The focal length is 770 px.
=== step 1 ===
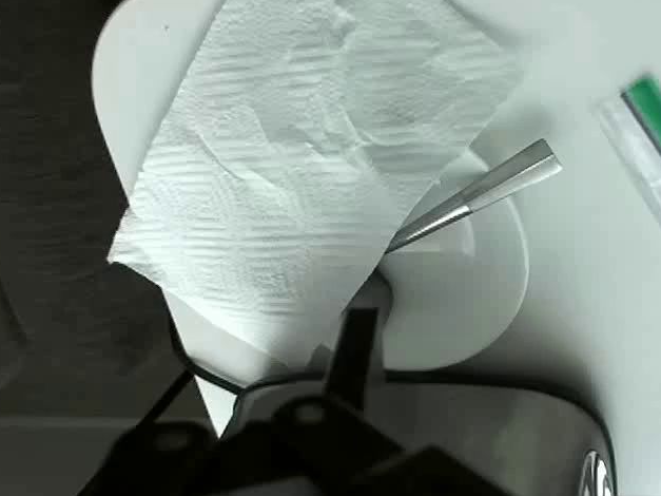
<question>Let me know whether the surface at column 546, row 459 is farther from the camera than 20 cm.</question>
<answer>yes</answer>
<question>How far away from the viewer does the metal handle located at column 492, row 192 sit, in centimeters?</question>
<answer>42.1 cm</answer>
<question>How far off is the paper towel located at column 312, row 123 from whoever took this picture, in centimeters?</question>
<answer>44.2 cm</answer>
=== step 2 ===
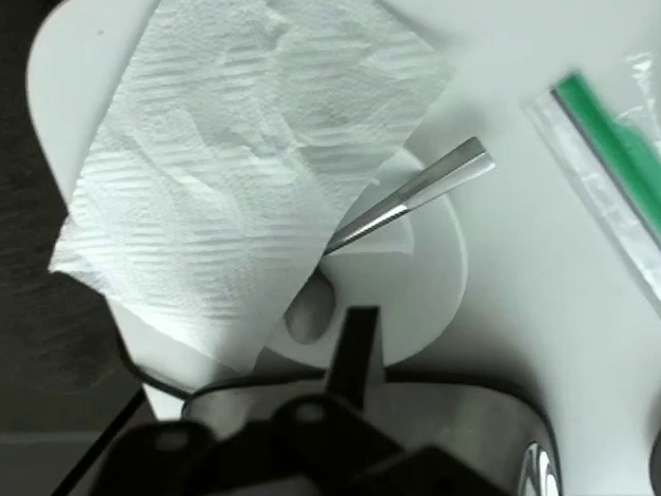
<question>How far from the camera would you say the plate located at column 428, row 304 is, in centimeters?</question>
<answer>47.2 cm</answer>
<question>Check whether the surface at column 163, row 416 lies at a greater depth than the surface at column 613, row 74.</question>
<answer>yes</answer>
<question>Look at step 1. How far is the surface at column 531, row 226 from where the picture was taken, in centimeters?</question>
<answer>43.6 cm</answer>
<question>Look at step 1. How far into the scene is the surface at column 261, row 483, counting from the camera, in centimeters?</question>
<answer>11.5 cm</answer>
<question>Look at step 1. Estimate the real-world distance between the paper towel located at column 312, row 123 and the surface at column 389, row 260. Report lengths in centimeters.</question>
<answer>9.6 cm</answer>
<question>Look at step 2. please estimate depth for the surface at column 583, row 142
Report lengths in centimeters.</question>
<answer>40.2 cm</answer>
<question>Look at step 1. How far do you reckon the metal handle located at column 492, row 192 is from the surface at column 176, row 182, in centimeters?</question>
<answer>20.4 cm</answer>
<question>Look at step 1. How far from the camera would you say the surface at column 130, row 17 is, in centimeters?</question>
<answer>48.4 cm</answer>
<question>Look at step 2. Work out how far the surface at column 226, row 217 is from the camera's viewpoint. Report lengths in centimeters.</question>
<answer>47.9 cm</answer>
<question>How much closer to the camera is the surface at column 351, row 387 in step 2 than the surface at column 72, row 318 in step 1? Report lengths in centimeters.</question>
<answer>105.0 cm</answer>
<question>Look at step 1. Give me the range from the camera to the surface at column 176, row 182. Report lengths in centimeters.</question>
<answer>50.6 cm</answer>
